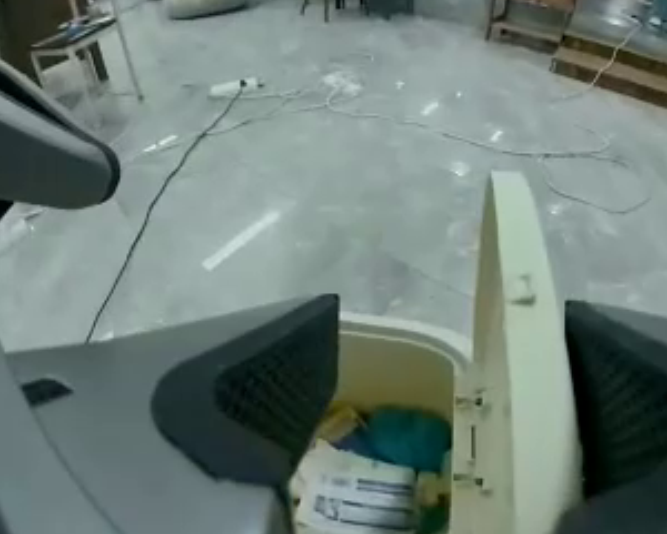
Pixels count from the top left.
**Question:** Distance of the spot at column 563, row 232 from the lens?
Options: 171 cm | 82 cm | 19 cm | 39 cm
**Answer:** 82 cm

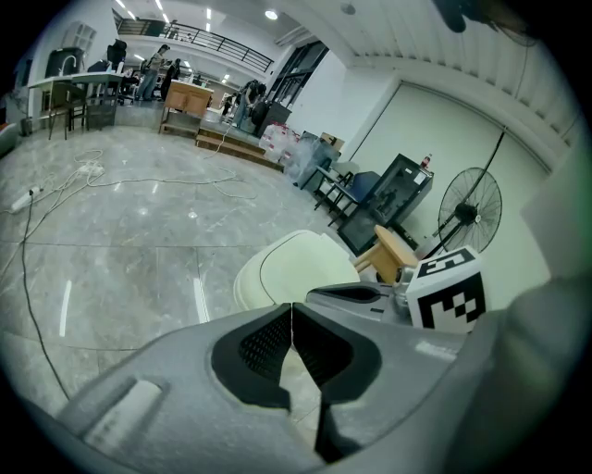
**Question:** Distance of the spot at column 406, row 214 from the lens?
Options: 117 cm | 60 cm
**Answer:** 117 cm

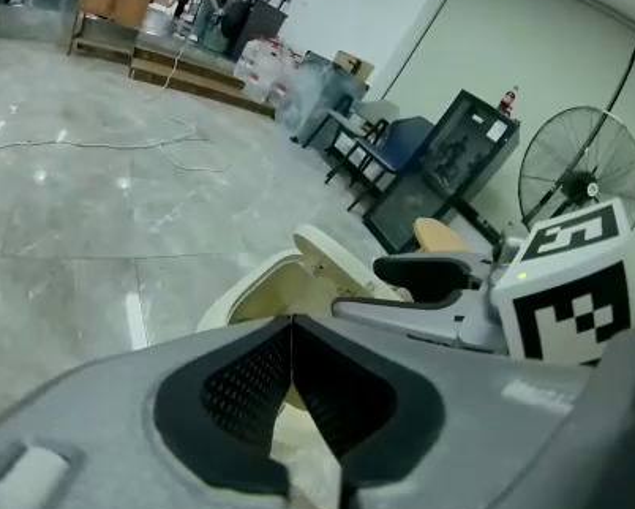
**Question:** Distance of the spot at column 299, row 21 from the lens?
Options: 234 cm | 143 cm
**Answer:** 234 cm

